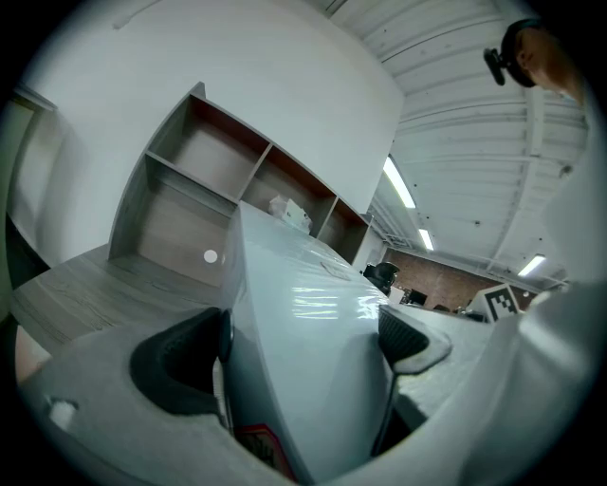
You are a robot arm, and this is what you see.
distance camera the spot at (410, 201)
No need to be exact. Spell it out. Answer: Seven feet
distance camera the spot at (353, 161)
No need to be exact. Spell it out. Answer: Two feet
distance camera the spot at (414, 171)
No need to be exact. Spell it out. Answer: Six feet
